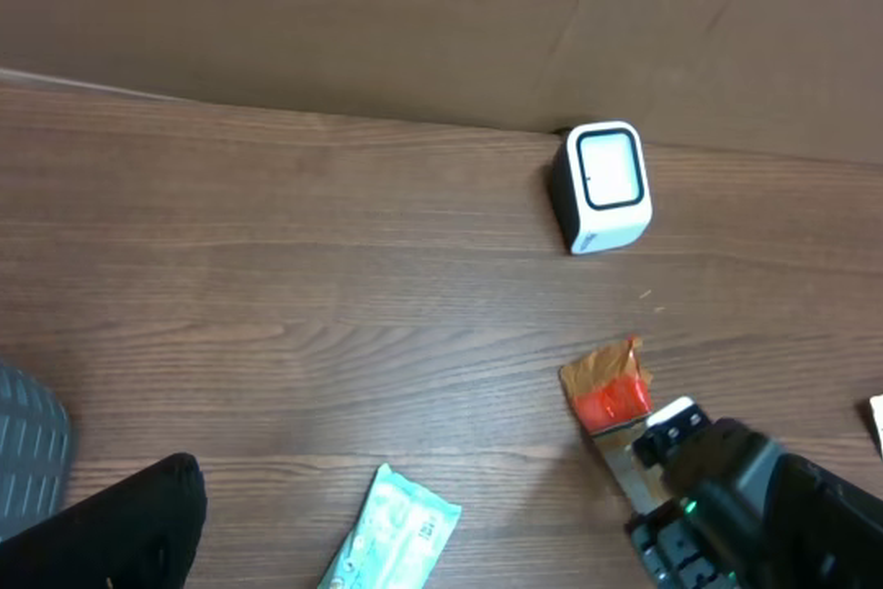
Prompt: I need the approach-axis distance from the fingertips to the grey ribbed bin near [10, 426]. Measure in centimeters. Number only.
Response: 19.9

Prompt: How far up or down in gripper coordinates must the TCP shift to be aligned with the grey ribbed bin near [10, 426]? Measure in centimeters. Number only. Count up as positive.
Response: -15.4

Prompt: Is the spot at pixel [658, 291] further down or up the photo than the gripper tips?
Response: Up.

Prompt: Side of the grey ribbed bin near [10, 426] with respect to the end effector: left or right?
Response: left

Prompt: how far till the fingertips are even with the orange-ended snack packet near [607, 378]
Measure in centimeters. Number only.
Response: 35.9

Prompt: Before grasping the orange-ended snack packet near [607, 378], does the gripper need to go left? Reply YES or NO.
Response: NO.

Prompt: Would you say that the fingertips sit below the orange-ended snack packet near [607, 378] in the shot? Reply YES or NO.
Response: YES.

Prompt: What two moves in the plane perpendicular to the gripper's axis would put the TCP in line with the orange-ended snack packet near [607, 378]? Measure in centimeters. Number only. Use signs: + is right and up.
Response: [12.6, -22.8]

